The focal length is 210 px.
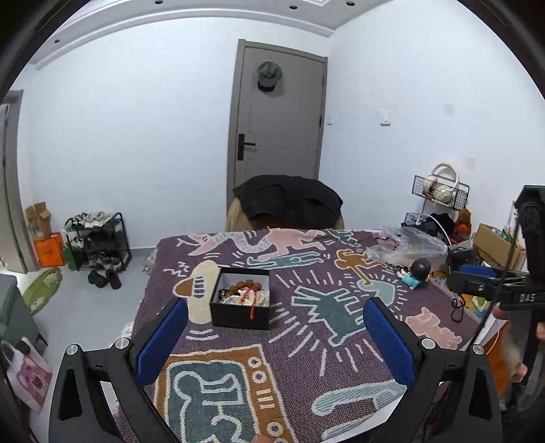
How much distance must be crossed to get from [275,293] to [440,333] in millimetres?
408

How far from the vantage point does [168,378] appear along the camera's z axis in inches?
9.12

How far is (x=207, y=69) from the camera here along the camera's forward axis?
1291 millimetres

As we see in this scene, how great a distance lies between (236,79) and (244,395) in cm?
197.3

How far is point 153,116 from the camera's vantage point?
1.330 m

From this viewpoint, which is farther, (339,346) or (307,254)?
(307,254)

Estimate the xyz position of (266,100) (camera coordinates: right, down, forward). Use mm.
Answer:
(-71, -1199, 1567)

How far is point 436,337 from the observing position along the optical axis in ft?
1.039

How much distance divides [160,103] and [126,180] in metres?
0.727

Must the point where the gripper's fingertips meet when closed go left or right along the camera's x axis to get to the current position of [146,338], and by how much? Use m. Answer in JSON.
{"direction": "left", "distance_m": 0.054}

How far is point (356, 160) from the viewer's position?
1439mm

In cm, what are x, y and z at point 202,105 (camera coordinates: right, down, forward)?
(-60.0, -110.1, 144.0)

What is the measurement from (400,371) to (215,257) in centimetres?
55.8

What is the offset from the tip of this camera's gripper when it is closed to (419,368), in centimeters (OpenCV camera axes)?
(5.6, 1.5, -7.7)

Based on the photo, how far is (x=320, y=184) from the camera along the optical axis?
97.4cm

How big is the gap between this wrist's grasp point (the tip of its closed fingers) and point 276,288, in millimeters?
352

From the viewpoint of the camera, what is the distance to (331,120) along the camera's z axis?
166.5 centimetres

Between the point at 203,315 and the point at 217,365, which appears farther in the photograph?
the point at 203,315

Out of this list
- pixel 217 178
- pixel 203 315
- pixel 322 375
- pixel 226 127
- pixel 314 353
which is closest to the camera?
pixel 322 375

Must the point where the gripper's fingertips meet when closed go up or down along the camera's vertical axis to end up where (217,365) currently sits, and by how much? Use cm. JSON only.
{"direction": "down", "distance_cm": 16.4}

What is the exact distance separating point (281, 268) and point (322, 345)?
0.854ft

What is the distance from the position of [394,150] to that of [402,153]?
0.074 meters

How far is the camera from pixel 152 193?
1.612 metres

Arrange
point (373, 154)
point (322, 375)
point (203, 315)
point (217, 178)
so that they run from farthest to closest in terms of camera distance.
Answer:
point (217, 178) > point (373, 154) > point (203, 315) > point (322, 375)

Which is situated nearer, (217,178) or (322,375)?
(322,375)

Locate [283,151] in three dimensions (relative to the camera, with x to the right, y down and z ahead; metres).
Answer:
(0.089, -0.791, 1.831)

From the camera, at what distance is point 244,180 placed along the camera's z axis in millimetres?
1839
